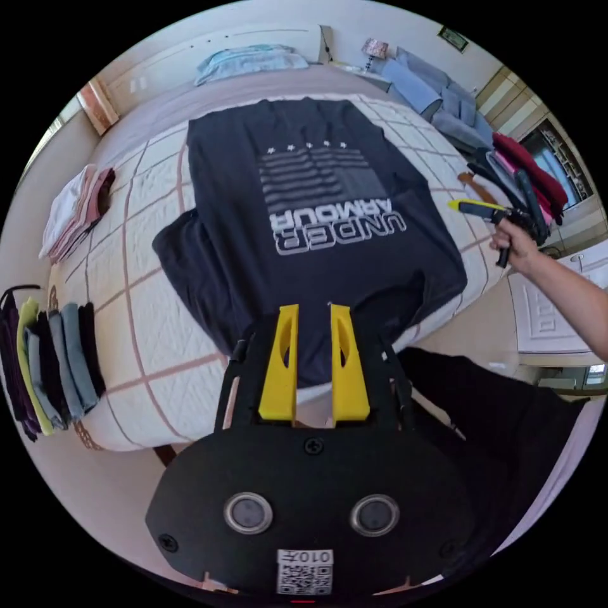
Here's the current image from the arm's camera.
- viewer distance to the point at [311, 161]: 0.34 metres
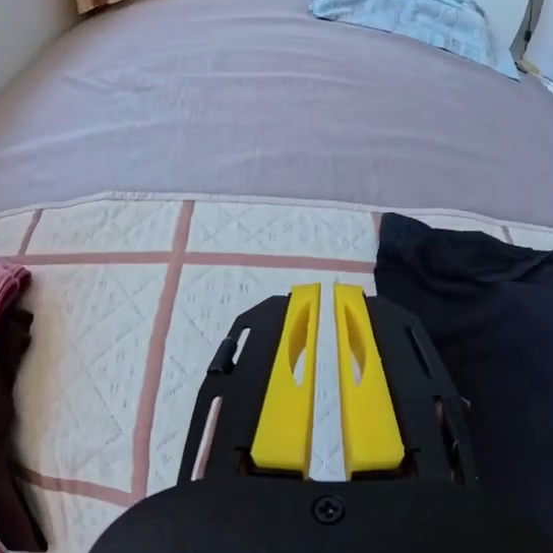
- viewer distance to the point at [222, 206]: 0.28 metres
